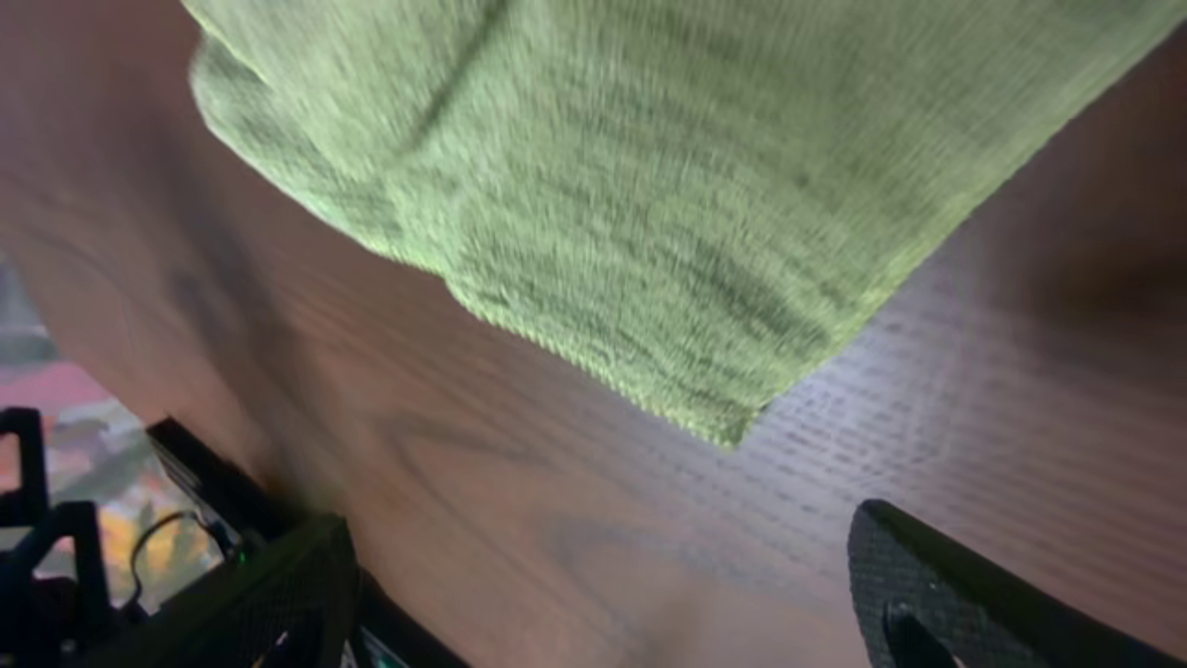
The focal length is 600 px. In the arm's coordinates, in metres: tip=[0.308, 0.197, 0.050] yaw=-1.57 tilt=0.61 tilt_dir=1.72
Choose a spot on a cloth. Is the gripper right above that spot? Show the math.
Cloth: at (674, 175)
Going straight down, the gripper lands at: (734, 384)
Gap right in the picture ≈ -0.018 m
Gap up in the picture ≈ 0.045 m
Picture right, in the arm's axes = (cos(yaw), sin(yaw)) = (cos(-1.57), sin(-1.57)) = (0.001, -1.000)
Picture up, in the arm's axes = (-sin(yaw), cos(yaw)) = (1.000, 0.001)
Move = gap right × picture right + gap up × picture up = -0.018 × (0.001, -1.000) + 0.045 × (1.000, 0.001) = (0.045, 0.018) m
New position = tip + move = (0.308, 0.197) + (0.045, 0.018) = (0.353, 0.215) m
Length of the move = √(0.045² + 0.018²) = 0.048 m
Lined up (within 0.02 m)? 0.048 ≥ 0.02, so no
